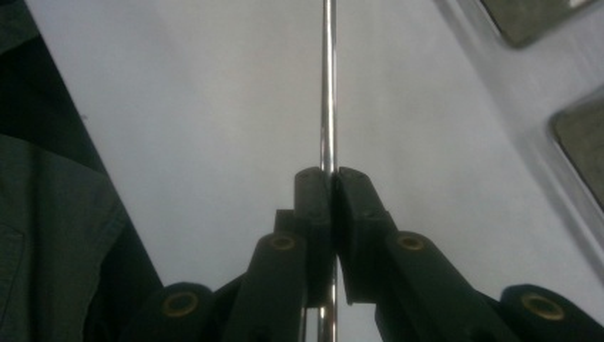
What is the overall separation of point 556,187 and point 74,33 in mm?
298

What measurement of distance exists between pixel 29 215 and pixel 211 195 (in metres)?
0.142

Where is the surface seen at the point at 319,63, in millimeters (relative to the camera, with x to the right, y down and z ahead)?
(11, -64, 184)

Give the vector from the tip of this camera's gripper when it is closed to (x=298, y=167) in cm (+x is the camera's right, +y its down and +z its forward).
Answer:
(-1.1, -0.9, 6.6)

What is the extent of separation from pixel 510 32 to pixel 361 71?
93 millimetres

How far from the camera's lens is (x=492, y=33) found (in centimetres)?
18.7

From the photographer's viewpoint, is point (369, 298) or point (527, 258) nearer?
point (369, 298)

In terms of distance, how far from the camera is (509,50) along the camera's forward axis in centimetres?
18.7

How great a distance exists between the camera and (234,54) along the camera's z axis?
7.20 inches

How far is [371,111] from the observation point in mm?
182

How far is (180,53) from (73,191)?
13.3 centimetres

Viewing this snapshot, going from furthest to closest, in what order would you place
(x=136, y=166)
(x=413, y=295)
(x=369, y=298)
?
(x=136, y=166), (x=369, y=298), (x=413, y=295)

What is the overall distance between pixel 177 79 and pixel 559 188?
0.233 meters

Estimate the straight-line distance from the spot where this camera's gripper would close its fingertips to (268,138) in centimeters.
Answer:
7.7

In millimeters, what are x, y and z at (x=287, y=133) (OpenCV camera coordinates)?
(-8, -22, 180)

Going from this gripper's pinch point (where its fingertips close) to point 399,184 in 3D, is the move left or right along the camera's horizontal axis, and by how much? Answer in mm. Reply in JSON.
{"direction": "right", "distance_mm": 48}

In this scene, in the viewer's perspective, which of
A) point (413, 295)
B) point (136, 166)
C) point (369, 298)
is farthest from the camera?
point (136, 166)

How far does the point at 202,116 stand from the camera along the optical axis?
0.179 metres

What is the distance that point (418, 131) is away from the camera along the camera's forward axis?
182 millimetres

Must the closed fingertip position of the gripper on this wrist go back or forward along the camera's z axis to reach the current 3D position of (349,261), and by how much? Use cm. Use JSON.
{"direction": "back", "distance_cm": 3.5}

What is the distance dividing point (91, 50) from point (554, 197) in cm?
28.5

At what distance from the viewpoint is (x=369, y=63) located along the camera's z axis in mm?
185

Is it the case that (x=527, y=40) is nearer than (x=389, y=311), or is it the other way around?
(x=389, y=311)

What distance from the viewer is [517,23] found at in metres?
0.182

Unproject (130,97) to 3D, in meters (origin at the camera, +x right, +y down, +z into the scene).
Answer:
(-0.099, -0.043, 0.179)

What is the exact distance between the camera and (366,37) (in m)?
0.186

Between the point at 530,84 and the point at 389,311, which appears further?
the point at 530,84
